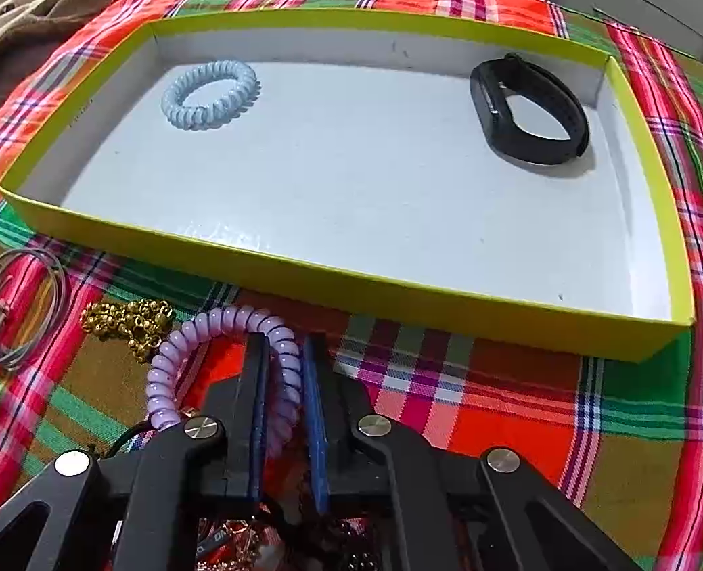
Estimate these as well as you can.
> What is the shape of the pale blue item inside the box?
A coiled ring
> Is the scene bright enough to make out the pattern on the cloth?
Yes, the scene is lit well enough to see the cloth's pattern clearly.
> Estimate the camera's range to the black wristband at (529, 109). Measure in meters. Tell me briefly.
0.183m, roughly.
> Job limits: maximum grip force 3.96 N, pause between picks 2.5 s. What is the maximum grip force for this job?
3.96 N
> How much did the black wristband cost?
The photo can't tell us what the wristband cost.
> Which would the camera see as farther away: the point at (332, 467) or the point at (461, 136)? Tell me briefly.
My answer is the point at (461, 136).
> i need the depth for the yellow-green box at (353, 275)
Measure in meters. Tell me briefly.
I'd say 0.112m.
